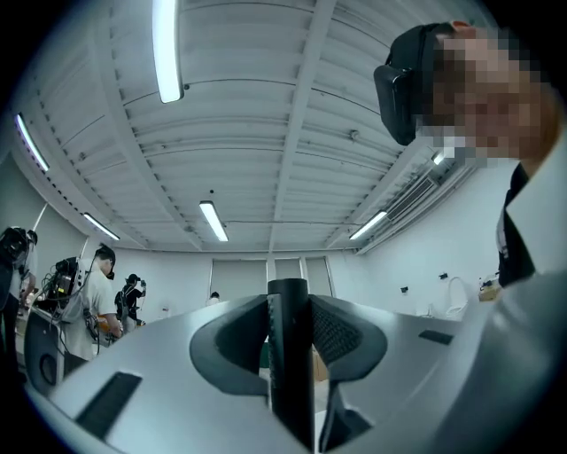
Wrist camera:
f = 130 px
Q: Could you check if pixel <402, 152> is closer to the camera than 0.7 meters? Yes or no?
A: No.
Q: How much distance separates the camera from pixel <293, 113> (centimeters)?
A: About 100.8 centimeters.
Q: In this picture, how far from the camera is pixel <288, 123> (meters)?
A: About 1.221 meters.
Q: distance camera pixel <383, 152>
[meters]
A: About 1.527 meters.
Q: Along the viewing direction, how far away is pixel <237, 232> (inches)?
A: About 121.7 inches.
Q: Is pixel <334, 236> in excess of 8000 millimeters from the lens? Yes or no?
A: No.
